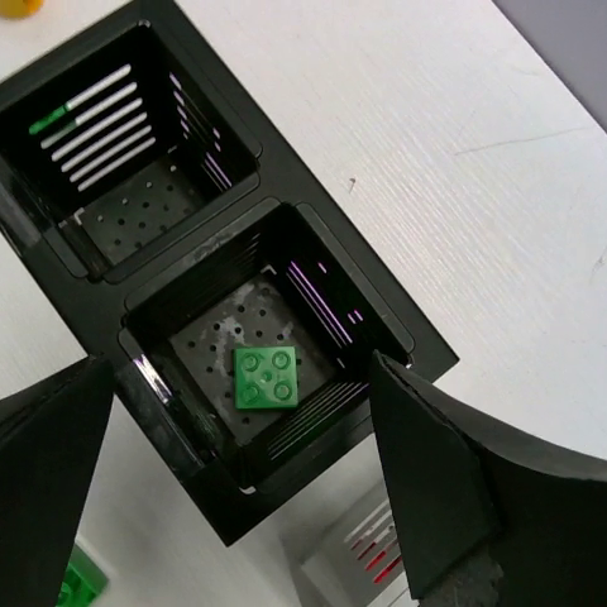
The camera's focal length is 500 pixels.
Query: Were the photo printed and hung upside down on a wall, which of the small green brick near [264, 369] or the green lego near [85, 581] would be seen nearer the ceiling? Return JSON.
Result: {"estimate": "the green lego"}
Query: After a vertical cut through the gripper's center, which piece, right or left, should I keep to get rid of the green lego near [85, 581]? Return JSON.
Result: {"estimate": "right"}
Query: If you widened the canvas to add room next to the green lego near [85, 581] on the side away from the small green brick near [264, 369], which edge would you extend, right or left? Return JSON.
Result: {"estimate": "left"}
